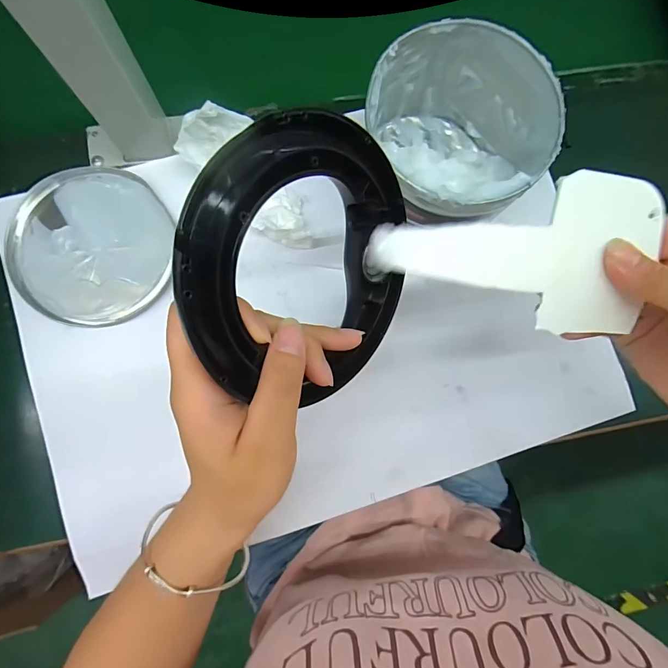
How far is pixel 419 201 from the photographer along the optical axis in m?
0.248

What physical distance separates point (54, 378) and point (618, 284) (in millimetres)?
399

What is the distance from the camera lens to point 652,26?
482 mm

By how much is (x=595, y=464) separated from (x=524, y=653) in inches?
52.39

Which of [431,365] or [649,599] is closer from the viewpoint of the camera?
[431,365]

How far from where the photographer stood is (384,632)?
0.210 m

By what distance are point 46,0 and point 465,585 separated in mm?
408

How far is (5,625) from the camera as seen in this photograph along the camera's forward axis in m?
0.817

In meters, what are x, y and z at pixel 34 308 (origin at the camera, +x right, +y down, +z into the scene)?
(-0.244, -0.021, 0.320)

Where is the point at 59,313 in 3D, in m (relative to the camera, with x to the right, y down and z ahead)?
(-0.228, -0.018, 0.325)

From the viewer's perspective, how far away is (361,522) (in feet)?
1.245

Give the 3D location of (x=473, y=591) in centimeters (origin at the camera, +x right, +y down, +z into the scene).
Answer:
(8.3, 15.3, 23.1)

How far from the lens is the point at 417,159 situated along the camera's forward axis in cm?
25.2

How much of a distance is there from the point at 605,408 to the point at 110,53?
18.08 inches

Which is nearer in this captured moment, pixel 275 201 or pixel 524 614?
pixel 524 614

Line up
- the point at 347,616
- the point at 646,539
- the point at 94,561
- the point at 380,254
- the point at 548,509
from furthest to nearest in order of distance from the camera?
the point at 646,539, the point at 548,509, the point at 94,561, the point at 347,616, the point at 380,254

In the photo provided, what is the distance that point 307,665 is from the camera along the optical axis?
0.657ft

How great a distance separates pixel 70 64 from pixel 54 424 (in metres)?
0.257

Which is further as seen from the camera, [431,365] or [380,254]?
[431,365]

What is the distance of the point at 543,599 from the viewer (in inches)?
8.57

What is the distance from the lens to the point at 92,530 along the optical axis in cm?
31.5

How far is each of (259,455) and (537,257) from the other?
0.173m

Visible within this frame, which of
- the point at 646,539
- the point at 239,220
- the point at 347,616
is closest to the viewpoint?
the point at 239,220
